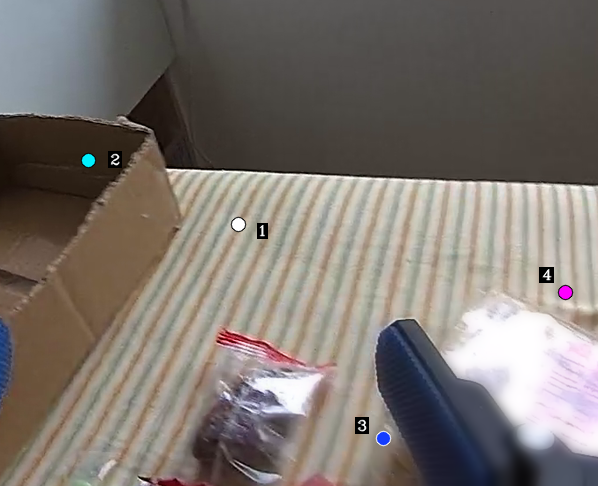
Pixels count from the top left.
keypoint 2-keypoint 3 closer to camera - keypoint 3
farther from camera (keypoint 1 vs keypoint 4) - keypoint 1
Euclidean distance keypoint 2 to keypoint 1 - 4 in
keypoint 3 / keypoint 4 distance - 5 in
